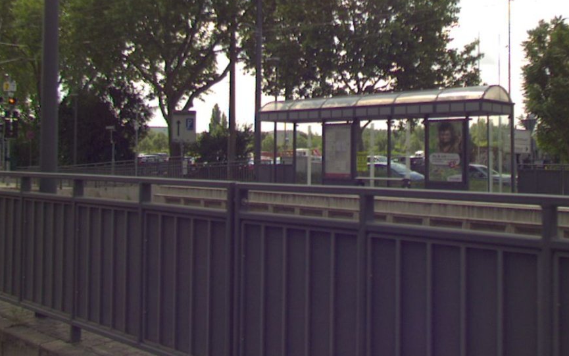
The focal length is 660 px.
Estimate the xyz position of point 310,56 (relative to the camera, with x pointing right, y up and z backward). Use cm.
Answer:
(136, 598, -3301)

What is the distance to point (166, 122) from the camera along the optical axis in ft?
142

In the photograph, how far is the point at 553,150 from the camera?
38.9 m

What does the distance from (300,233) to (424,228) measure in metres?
3.02

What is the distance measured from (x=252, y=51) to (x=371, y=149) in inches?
885

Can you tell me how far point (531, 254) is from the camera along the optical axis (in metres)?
12.0

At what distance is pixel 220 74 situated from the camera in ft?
155

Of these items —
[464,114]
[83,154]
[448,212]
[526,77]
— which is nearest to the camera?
[448,212]

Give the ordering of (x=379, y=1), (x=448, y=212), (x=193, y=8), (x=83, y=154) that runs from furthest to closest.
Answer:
(x=83, y=154) > (x=193, y=8) > (x=379, y=1) > (x=448, y=212)

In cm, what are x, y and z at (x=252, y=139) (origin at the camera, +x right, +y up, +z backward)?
(-194, 230, -4053)

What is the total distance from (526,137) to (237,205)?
47.6 feet

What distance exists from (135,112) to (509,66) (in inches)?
1372

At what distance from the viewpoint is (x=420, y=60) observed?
31.3 m

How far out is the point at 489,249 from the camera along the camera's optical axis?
12.6 metres

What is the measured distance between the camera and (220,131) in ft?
134

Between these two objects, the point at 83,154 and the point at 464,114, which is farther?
the point at 83,154

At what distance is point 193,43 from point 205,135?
652 cm

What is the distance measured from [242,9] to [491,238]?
26.5 meters

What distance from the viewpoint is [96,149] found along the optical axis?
49.8 metres

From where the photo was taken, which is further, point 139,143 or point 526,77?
point 139,143

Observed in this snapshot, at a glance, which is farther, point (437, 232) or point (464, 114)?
point (464, 114)

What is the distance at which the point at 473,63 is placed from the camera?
29923mm

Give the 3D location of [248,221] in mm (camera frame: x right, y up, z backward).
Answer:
(-926, -1085, -17254)
